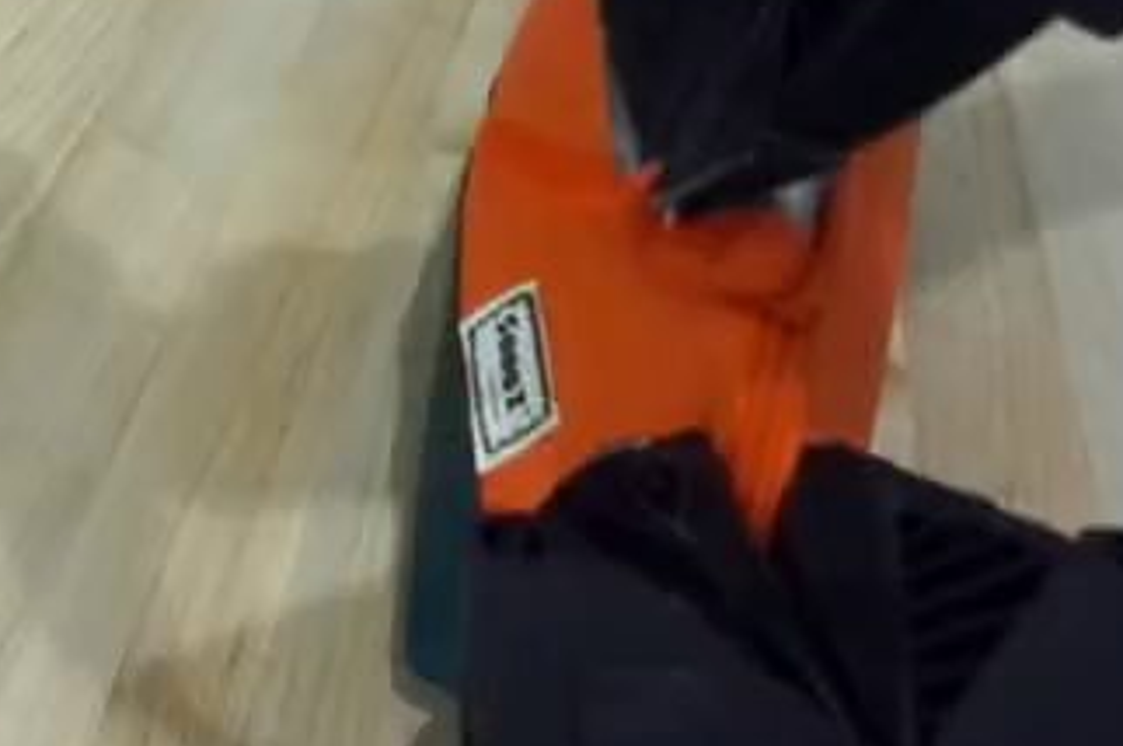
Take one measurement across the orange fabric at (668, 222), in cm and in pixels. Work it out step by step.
True size: about 7.9 cm
Opposite edges: (466, 203), (903, 246)
Size in the image = sqrt((903 - 466)^2 + (246 - 203)^2) = 439 px
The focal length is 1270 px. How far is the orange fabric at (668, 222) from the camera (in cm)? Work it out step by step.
Depth = focal length * true size / size in the image = 1270 * 7.9 / 439 = 22.9 cm
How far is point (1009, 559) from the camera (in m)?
0.163
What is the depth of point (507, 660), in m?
0.143
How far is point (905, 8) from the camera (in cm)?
14.0
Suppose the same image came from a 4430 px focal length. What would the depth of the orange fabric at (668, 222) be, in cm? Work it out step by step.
Depth = focal length * true size / size in the image = 4430 * 7.9 / 439 = 79.7 cm
